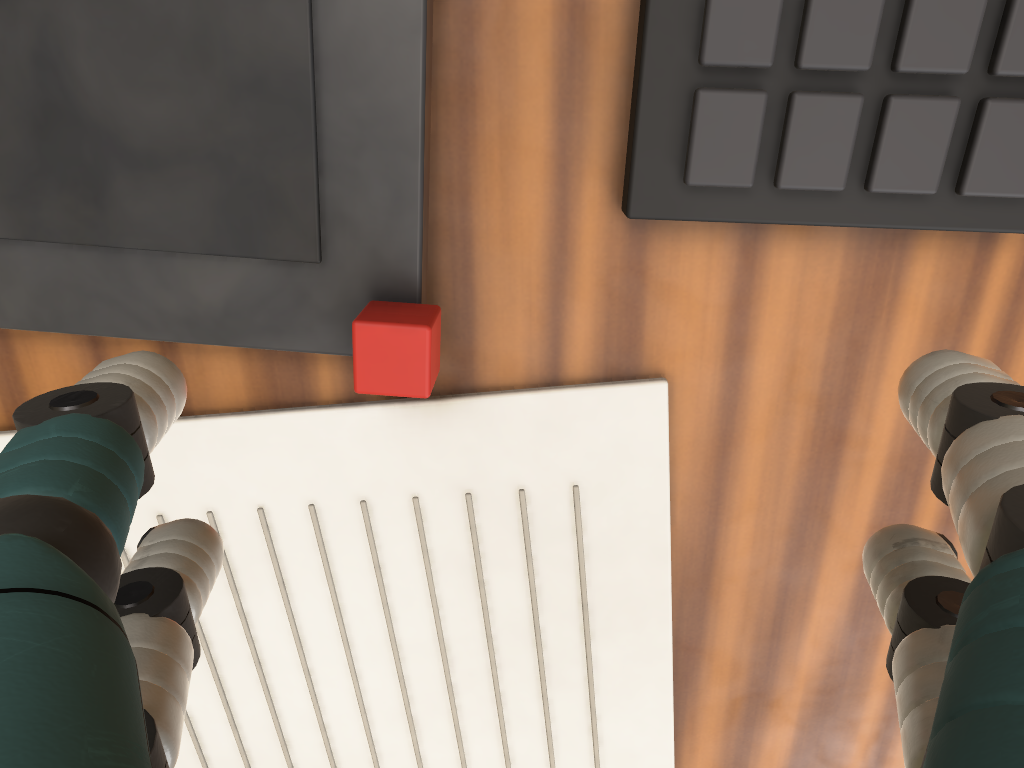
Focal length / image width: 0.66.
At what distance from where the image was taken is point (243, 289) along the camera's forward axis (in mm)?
281

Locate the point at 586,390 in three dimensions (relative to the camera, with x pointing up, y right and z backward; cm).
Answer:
(-0.3, 3.4, -30.9)

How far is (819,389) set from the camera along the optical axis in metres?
0.311

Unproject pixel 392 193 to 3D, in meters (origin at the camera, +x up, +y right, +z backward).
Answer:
(0.074, -0.046, -0.264)

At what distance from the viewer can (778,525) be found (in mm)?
340

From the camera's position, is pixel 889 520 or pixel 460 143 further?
pixel 889 520

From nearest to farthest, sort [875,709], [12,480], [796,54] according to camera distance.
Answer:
[12,480] → [796,54] → [875,709]

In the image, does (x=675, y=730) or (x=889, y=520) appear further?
(x=675, y=730)

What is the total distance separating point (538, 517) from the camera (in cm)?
33.5

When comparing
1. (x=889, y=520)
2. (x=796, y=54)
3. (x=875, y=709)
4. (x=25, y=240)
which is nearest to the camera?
(x=796, y=54)

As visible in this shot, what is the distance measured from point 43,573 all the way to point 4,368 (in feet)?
1.053

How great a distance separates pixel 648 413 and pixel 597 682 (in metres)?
0.164

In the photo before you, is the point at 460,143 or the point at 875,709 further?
the point at 875,709

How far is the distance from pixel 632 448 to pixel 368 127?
17.9 cm

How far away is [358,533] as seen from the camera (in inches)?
13.49

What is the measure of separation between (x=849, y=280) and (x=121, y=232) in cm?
30.0

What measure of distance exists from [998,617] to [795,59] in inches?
9.16

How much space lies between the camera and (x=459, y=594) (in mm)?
355

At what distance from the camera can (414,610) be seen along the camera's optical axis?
360mm

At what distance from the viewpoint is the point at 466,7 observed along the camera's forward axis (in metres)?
0.257

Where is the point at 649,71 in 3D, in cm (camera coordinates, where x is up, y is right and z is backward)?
(11.3, 5.0, -24.7)

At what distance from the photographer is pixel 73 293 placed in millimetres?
285

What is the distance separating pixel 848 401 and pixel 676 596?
132 millimetres
